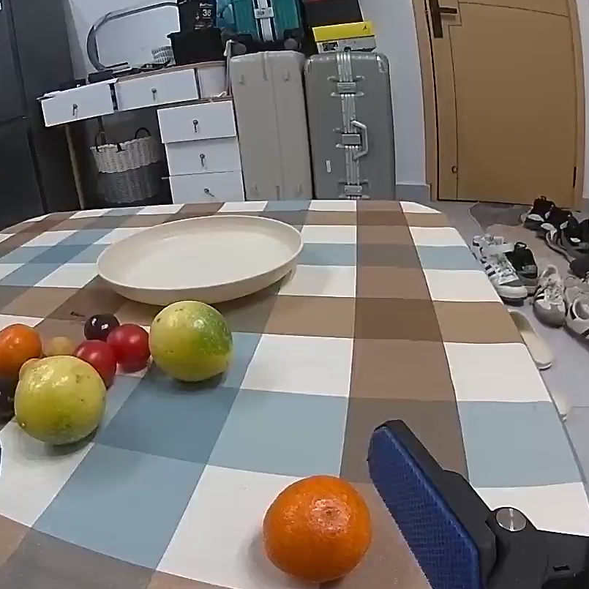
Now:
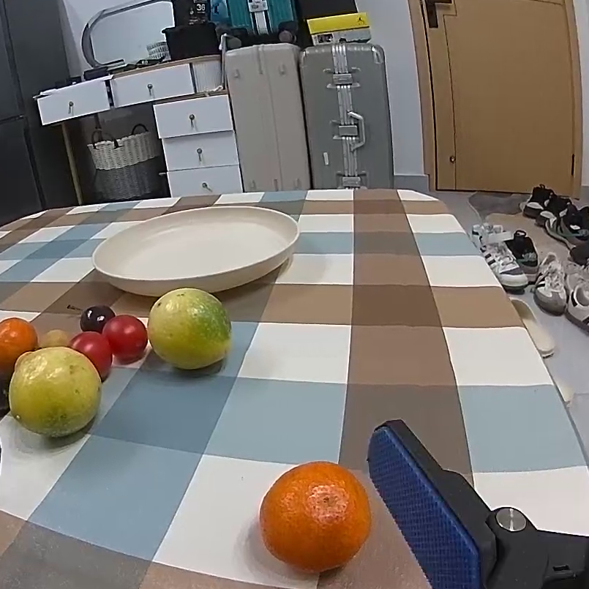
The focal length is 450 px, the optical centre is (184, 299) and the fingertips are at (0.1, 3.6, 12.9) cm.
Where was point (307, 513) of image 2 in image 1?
[310, 526]
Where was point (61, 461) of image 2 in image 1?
[64, 469]
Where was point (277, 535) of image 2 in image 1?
[280, 547]
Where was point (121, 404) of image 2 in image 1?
[124, 413]
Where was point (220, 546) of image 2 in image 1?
[223, 557]
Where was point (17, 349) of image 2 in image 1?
[22, 355]
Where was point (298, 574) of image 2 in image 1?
[299, 585]
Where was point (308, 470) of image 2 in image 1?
[311, 483]
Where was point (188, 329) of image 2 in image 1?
[188, 344]
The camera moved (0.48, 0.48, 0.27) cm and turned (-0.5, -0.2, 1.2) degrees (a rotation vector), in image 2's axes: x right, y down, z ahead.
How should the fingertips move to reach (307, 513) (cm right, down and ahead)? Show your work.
In image 1: (310, 526)
Lens distortion: too large to triangulate
Estimated depth ≈ 16.4 cm
Right of the camera ≈ 5.0 cm
Down from the camera ≈ 8.7 cm
Offset = (right, down, depth) - fingertips = (5.0, 8.7, 16.4) - (0.1, 3.6, 12.9) = (4.9, 5.1, 3.5) cm
Is that point where the fingertips would close? no
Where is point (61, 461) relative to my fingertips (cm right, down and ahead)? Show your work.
In image 1: (64, 469)
Lens distortion: too large to triangulate
Estimated depth ≈ 26.5 cm
Right of the camera ≈ -7.8 cm
Down from the camera ≈ 10.2 cm
Offset = (right, down, depth) - fingertips = (-7.8, 10.2, 26.5) - (0.1, 3.6, 12.9) = (-7.9, 6.6, 13.6) cm
Is that point where the fingertips would close? no
